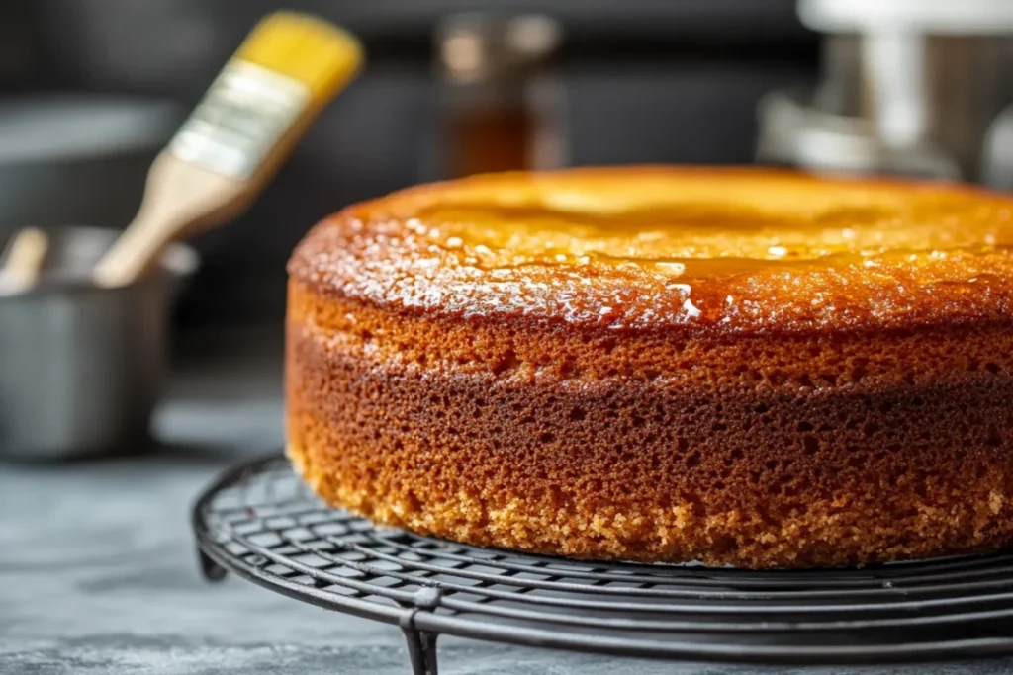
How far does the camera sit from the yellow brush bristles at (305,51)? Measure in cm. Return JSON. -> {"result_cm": 77.3}
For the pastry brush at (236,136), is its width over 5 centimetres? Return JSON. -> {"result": false}
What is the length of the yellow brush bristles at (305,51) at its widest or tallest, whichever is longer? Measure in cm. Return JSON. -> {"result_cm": 4.0}
